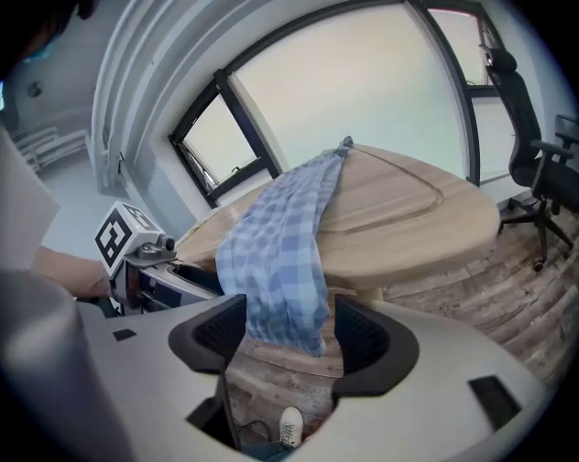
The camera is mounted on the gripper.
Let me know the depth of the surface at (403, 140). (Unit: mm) Around 747 mm.
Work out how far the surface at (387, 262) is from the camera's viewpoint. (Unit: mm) Around 64 mm.
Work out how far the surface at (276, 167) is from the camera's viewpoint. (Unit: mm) Around 1056 mm.
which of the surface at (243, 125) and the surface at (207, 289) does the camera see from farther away The surface at (243, 125).
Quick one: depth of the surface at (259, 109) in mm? Around 884 mm.
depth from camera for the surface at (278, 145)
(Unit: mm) Around 1035 mm.
